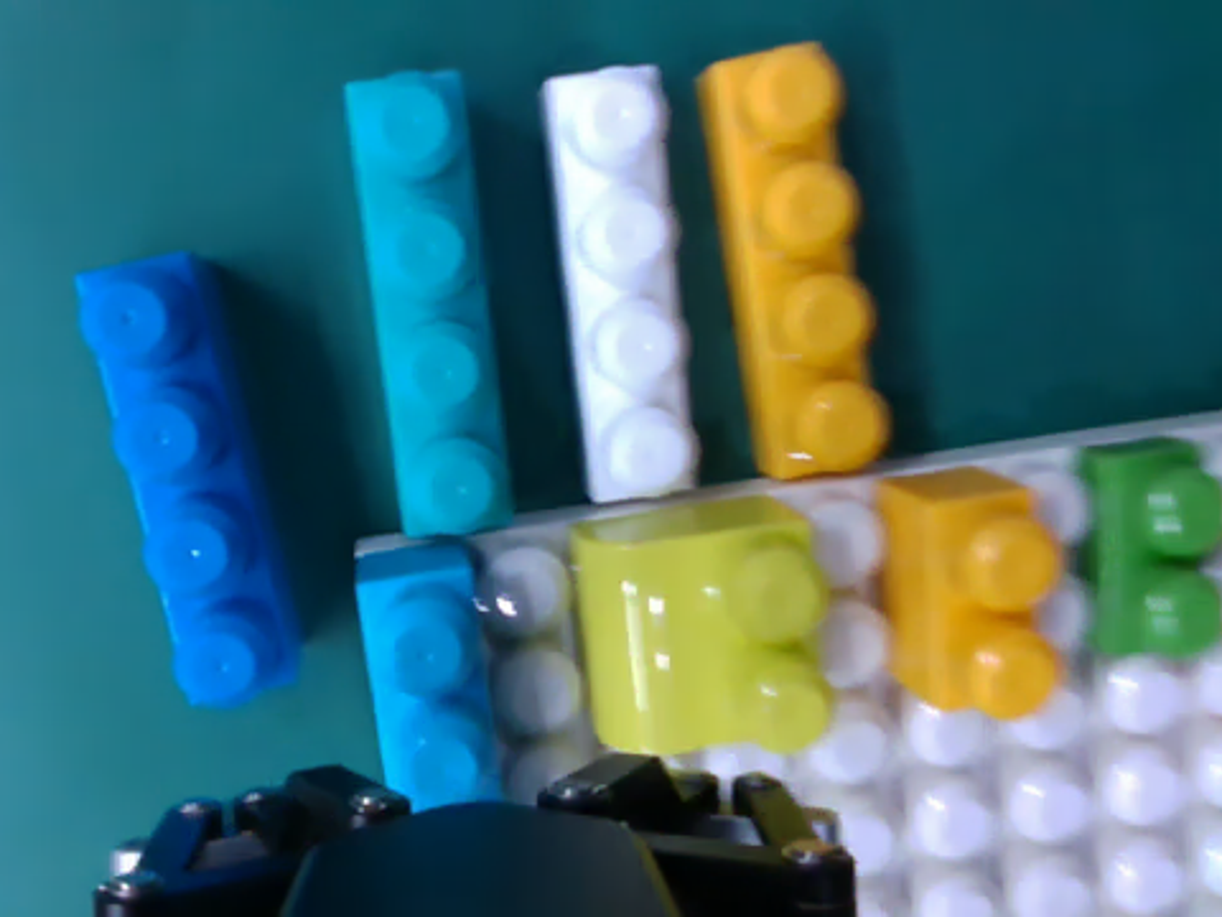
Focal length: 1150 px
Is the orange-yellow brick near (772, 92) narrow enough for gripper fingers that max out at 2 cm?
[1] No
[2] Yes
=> 1
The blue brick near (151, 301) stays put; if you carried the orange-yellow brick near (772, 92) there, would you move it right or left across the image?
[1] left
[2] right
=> 1
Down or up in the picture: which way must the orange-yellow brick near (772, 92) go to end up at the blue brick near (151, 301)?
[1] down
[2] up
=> 1
